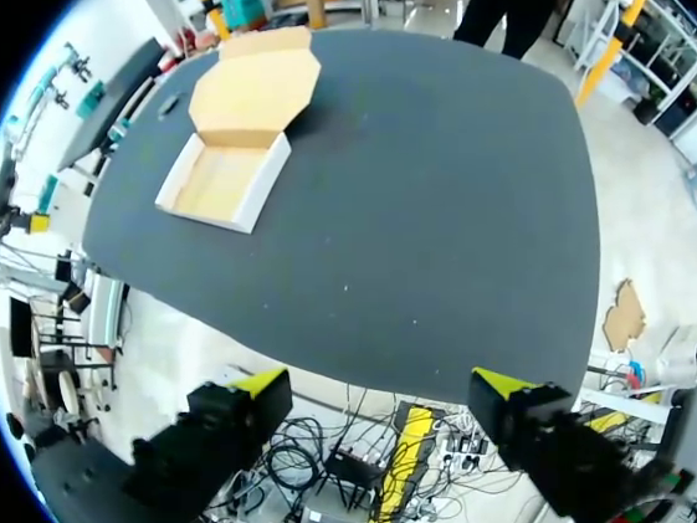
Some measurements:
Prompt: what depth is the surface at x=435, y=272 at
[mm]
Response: Maybe 285 millimetres.

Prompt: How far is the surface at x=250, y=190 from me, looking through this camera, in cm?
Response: It's 30.6 centimetres away.

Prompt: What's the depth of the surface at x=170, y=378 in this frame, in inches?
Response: About 43.7 inches.

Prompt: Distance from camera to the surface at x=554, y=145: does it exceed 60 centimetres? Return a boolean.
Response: False

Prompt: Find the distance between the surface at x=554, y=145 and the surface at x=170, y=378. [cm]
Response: Around 179.1 centimetres.

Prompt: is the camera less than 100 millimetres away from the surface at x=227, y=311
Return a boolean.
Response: False

